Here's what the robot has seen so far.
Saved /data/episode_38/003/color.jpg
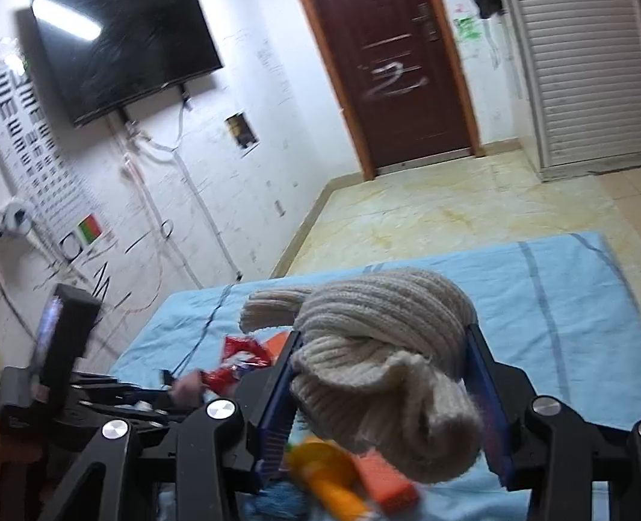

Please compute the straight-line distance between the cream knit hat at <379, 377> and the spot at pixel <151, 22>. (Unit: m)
1.66 m

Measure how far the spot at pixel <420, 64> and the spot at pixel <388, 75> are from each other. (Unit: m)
0.23 m

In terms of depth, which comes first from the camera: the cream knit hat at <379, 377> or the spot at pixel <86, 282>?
The cream knit hat at <379, 377>

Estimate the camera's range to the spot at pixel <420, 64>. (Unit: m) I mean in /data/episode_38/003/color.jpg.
2.16 m

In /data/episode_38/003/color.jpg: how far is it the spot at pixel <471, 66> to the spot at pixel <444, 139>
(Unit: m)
0.58 m

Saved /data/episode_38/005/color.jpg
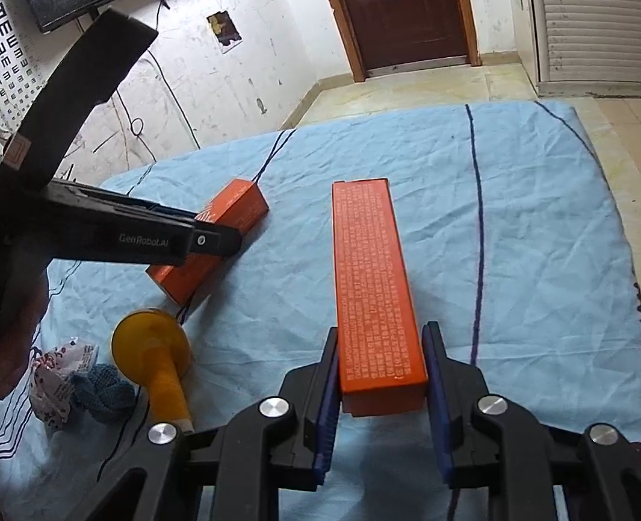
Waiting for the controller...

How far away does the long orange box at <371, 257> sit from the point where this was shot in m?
0.12 m

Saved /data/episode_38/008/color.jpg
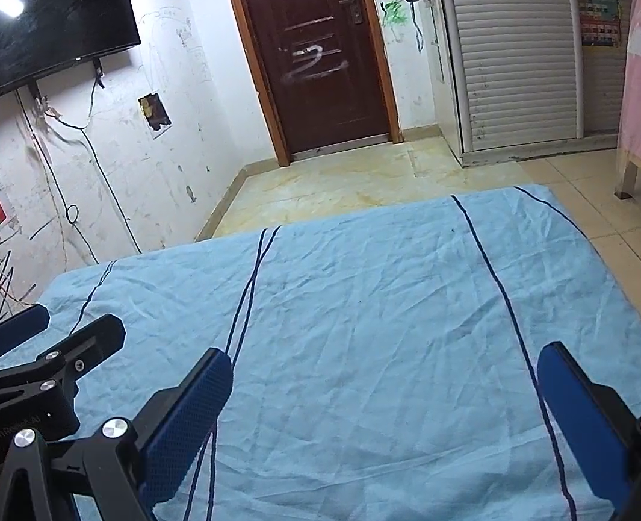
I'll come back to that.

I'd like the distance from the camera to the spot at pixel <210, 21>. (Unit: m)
2.04 m

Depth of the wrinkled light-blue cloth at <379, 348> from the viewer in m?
0.20 m

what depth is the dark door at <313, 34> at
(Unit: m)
2.11 m

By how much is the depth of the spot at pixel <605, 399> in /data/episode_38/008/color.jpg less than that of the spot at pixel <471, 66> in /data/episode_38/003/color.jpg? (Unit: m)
1.96 m

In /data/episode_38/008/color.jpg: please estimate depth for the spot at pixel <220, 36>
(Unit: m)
2.10 m

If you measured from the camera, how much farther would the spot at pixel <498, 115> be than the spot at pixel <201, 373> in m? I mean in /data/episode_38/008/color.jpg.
1.60 m

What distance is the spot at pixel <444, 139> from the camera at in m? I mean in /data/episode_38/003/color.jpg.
2.42 m

